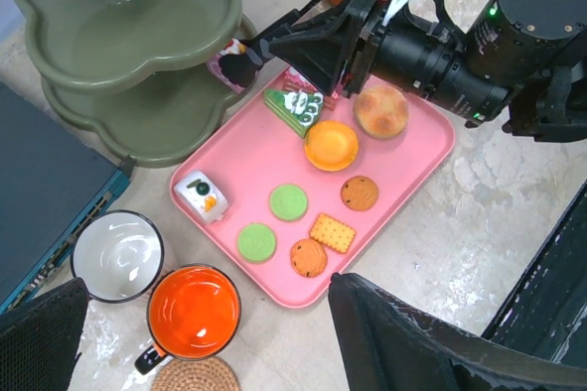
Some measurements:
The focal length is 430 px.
[request] With x increasing toward the image's left edge, which of the white mug or the square cracker has the smaller x?
[reply] The square cracker
[request] If the arm carries something sideways from the white mug to the square cracker, which direction does it move across the picture, right or left?
[reply] Right
